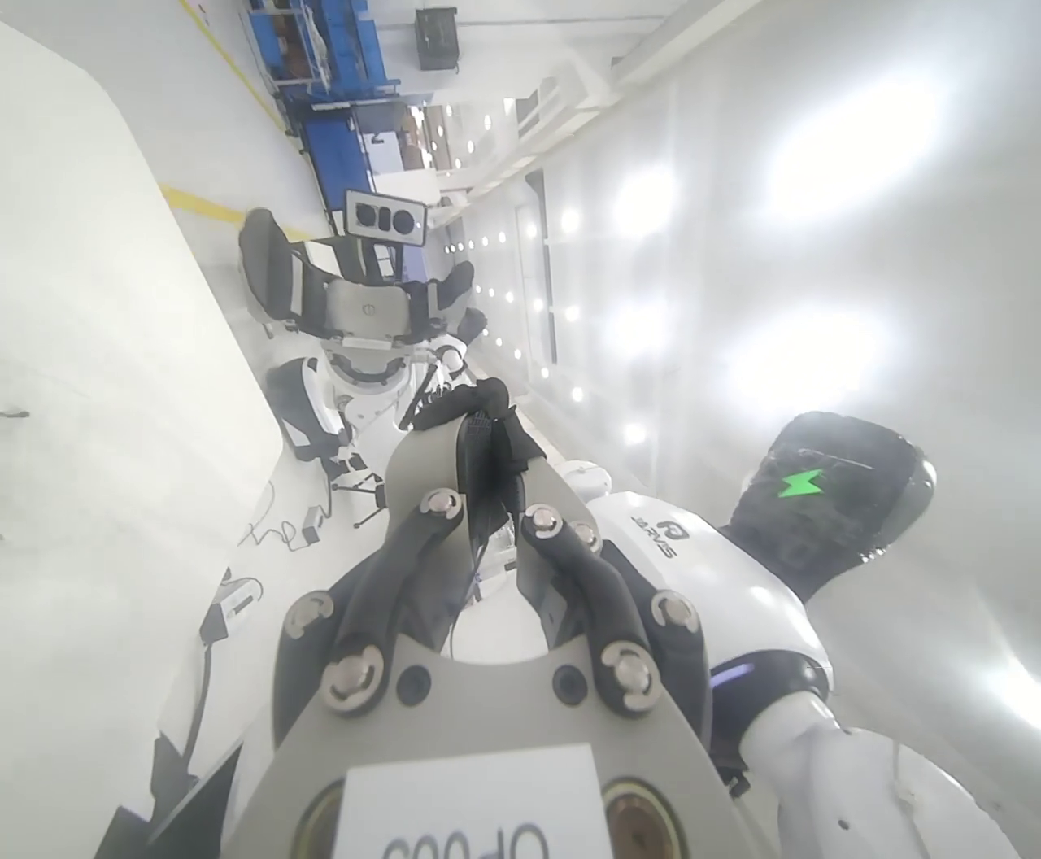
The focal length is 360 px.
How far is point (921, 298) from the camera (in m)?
2.850
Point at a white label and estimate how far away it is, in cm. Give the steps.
Position in the image: (533, 804)
Opposite edges: (343, 801), (601, 801)
Size in the image = 601 − 343 = 258 px
True size ≈ 3.6 cm
Distance = focal length × true size / size in the image = 360 × 3.6 / 258 = 5.0 cm
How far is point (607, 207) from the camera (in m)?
5.203
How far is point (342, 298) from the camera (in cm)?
25.1
